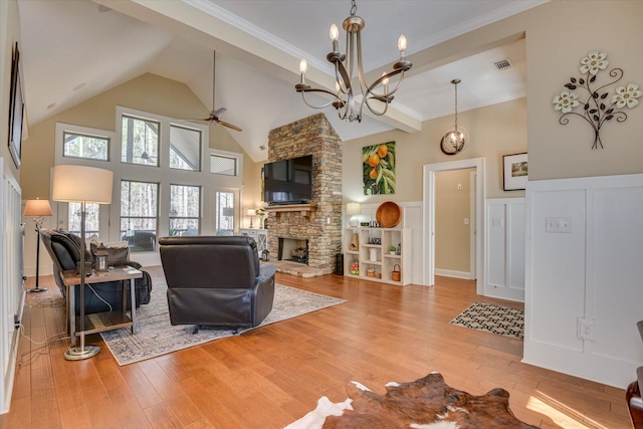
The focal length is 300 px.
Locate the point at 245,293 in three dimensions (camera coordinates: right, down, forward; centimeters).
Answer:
(-75, 79, 295)

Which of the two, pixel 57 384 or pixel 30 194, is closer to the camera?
pixel 57 384

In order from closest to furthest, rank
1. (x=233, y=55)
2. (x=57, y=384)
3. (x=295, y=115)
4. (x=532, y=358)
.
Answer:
1. (x=57, y=384)
2. (x=532, y=358)
3. (x=233, y=55)
4. (x=295, y=115)

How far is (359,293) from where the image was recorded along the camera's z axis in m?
4.73

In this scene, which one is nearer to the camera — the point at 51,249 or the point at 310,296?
the point at 51,249

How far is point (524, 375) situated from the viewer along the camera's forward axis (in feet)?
7.53

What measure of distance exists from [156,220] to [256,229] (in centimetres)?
248

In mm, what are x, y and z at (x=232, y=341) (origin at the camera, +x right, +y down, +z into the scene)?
(-857, 1220, 2877)

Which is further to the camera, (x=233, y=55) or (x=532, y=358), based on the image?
(x=233, y=55)

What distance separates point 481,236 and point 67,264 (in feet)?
17.8

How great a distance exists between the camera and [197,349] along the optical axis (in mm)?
2689

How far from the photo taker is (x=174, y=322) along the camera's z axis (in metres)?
2.97

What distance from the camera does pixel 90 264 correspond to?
9.37ft

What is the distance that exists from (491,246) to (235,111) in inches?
259

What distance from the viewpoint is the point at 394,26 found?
2.95m

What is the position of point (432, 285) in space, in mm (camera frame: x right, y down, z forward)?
(1989, 1278, 5348)

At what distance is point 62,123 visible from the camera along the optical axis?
6.05 meters

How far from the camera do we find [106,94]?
6598 mm

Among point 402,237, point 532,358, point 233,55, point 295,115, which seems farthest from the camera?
point 295,115

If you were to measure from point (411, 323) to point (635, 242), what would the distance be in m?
2.05

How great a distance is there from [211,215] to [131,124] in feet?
9.41

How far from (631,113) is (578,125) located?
0.96 feet

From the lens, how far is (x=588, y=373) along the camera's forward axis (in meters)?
2.25
